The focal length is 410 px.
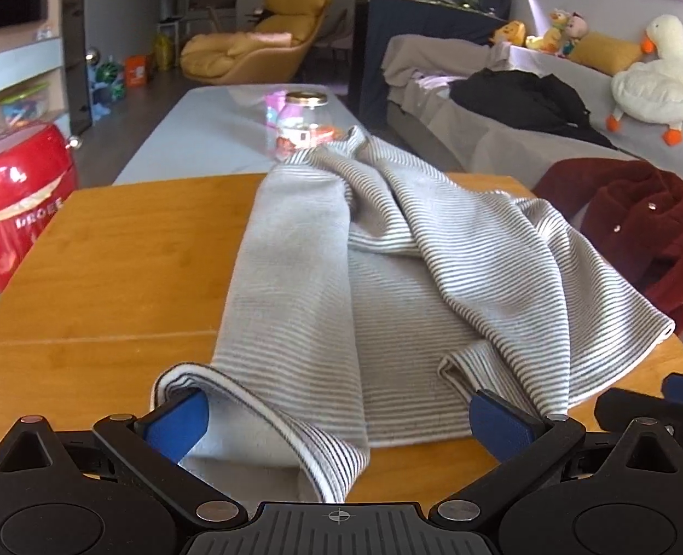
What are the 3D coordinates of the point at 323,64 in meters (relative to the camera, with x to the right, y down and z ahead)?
(-0.209, -2.491, 4.346)

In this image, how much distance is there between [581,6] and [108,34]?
12.856ft

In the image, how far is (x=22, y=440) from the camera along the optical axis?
68 mm

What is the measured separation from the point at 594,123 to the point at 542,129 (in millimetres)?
435

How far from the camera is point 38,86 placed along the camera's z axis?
179.9 cm

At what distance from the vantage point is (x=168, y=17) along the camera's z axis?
15.729 feet

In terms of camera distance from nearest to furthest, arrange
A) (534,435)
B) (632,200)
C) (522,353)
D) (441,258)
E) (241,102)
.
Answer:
(534,435) < (522,353) < (441,258) < (632,200) < (241,102)

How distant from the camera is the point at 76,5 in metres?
1.883

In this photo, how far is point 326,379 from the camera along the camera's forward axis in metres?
0.197

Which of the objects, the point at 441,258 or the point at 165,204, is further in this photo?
the point at 165,204

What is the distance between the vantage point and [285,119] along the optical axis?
2.537 feet

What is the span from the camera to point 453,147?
59.30 inches

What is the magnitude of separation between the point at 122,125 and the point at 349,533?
3.135 m

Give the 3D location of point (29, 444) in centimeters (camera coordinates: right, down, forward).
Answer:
(-7.4, 3.9, 7.0)

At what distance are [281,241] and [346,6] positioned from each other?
5.530 meters

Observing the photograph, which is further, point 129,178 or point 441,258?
point 129,178

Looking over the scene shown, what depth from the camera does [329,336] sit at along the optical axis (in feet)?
0.719

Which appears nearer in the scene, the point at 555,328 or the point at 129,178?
the point at 555,328

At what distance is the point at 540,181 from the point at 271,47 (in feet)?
5.787

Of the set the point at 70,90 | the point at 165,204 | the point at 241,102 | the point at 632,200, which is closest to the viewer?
the point at 165,204

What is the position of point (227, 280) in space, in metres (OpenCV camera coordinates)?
(-0.086, 0.002, 0.301)

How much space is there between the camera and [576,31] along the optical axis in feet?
5.157

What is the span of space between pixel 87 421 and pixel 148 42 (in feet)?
18.306
